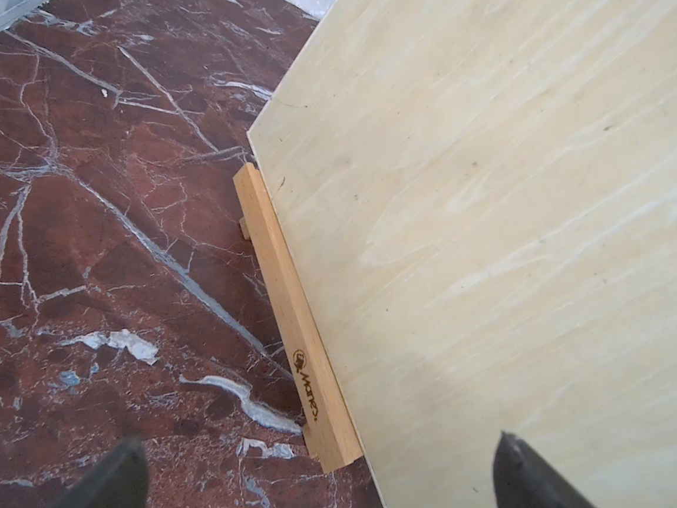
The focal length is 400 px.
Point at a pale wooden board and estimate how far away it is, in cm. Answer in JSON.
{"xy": [329, 430], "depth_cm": 21.9}
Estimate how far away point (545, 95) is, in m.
0.16
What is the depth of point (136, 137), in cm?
33.3
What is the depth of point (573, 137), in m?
0.16
